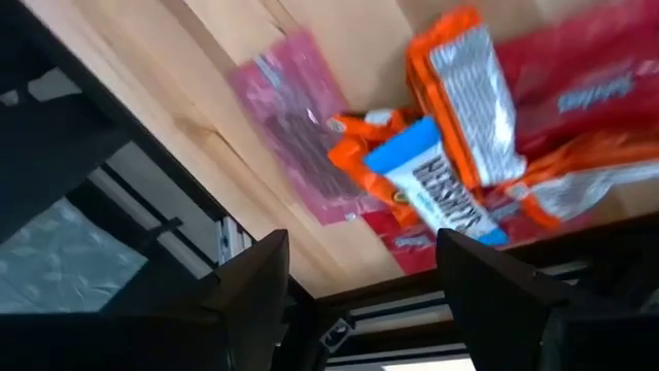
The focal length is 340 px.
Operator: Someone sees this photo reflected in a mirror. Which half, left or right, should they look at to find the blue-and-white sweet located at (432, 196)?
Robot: Left
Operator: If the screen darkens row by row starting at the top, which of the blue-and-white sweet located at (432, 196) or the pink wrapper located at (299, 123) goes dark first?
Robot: The pink wrapper
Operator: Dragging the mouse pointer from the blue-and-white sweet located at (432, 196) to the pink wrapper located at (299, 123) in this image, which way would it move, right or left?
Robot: Left
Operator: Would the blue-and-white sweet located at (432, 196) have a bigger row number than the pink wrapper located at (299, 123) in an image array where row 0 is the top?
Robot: Yes
